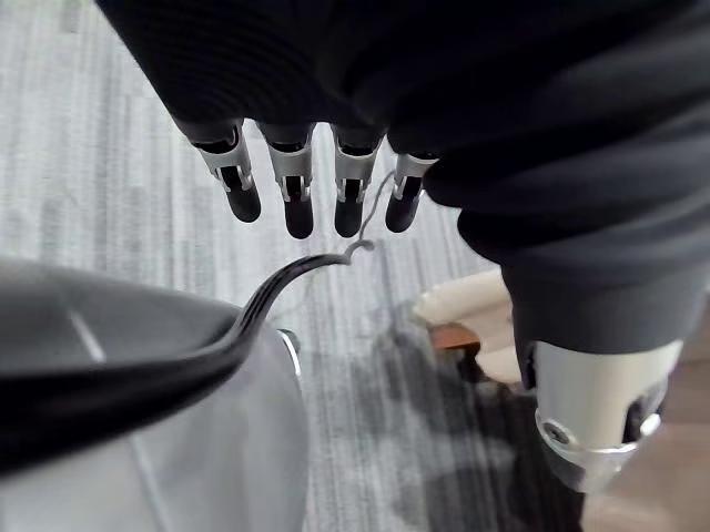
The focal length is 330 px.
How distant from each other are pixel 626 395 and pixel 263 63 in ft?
0.303

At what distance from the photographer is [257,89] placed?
0.227 ft

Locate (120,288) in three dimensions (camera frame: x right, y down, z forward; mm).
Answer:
(-98, 5, 136)

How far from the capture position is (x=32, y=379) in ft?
0.216

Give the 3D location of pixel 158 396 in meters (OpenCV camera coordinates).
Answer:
(-0.053, 0.031, 0.087)

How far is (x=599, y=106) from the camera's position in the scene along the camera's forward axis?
1.66 inches

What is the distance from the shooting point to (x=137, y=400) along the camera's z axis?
0.081 metres

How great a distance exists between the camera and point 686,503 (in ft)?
0.895

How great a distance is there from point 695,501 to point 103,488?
0.406 metres

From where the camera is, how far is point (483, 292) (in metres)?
0.507

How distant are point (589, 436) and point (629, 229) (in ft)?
0.164

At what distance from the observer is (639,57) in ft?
0.125

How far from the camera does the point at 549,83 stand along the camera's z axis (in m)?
0.043

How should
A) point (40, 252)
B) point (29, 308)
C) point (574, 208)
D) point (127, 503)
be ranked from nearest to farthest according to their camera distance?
point (574, 208) < point (29, 308) < point (127, 503) < point (40, 252)

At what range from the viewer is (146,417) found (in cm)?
8.5

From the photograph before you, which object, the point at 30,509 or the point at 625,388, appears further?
the point at 30,509

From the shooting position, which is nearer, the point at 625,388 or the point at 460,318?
the point at 625,388

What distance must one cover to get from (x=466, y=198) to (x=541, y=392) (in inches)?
1.94

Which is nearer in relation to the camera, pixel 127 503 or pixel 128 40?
pixel 128 40

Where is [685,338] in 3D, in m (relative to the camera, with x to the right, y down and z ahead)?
(0.055, 0.011, 0.057)

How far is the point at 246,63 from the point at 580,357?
84mm

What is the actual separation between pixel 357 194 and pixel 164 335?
105mm

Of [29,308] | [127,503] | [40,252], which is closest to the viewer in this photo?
[29,308]
